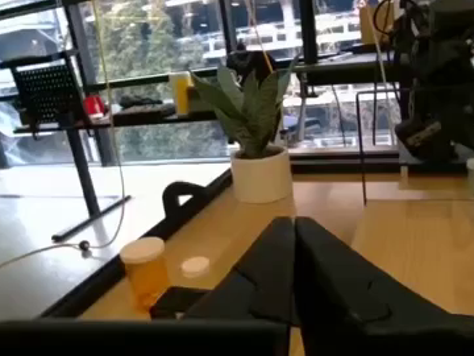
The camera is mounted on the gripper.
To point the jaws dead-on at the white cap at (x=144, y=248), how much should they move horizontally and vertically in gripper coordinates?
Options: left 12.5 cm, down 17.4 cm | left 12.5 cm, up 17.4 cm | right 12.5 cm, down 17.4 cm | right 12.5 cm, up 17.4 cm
left 12.5 cm, down 17.4 cm
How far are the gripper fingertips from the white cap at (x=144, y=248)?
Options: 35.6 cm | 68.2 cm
35.6 cm
